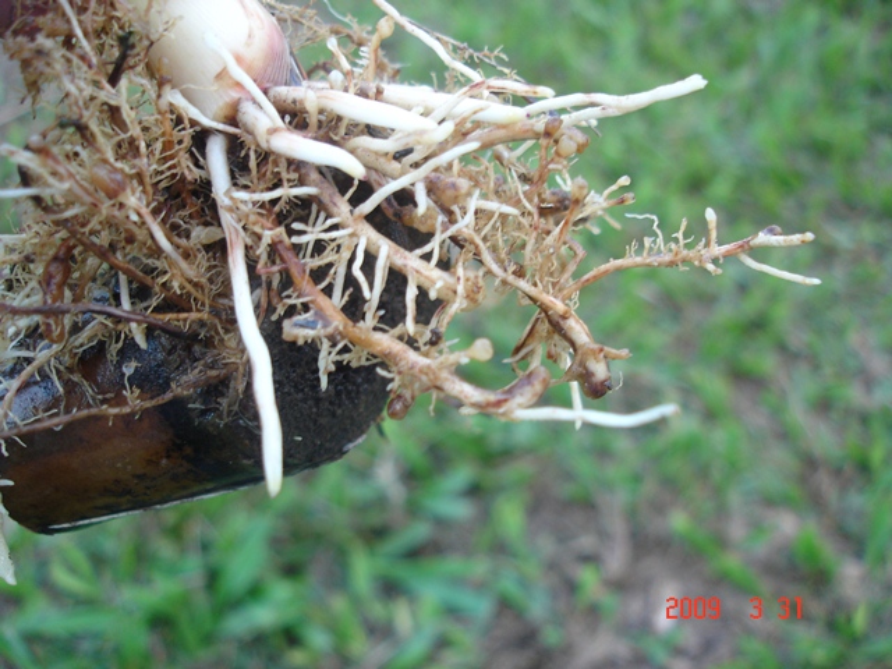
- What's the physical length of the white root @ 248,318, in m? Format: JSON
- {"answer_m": 0.070}
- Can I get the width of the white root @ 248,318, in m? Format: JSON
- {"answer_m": 0.003}
